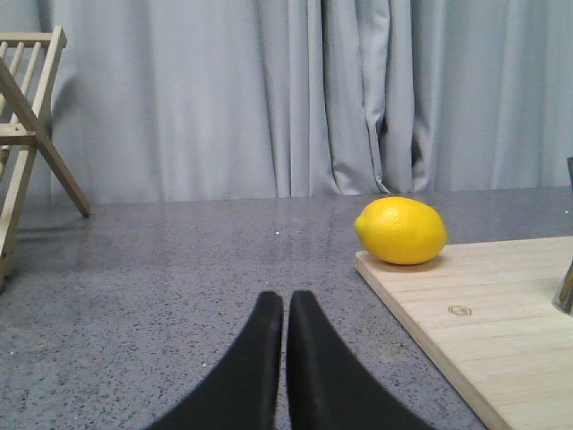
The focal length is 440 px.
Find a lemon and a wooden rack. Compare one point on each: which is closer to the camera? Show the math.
Lemon: pixel (400, 229), depth ≈ 39.7 cm
Wooden rack: pixel (27, 126), depth ≈ 48.8 cm
Comparison: 39.7 < 48.8
Closer to the camera: lemon
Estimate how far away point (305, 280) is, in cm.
44.3
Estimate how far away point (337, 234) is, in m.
0.588
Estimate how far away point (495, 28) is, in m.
0.776
